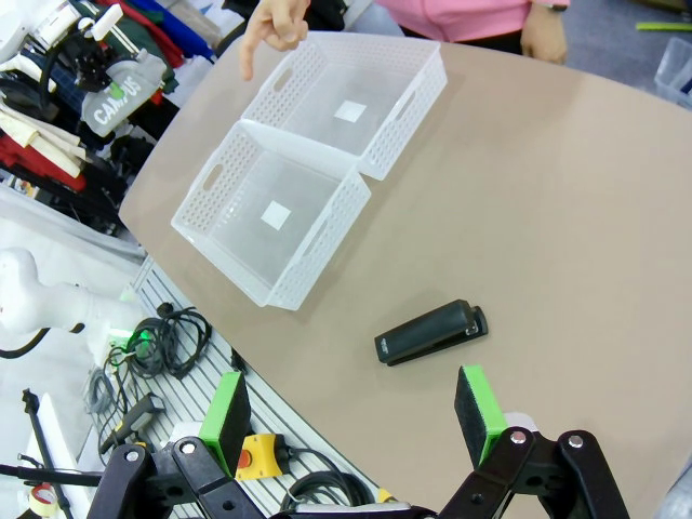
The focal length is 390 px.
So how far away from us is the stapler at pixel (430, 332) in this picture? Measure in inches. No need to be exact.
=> 15 in.
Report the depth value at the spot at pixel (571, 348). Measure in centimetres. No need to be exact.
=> It's about 35 cm away.
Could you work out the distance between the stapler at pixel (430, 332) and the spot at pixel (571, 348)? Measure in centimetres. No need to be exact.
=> approx 15 cm
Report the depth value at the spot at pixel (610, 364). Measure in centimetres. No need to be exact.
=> That's 33 cm.
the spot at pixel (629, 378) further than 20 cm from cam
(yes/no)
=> Yes.
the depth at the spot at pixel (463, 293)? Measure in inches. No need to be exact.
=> Estimated at 17 in.
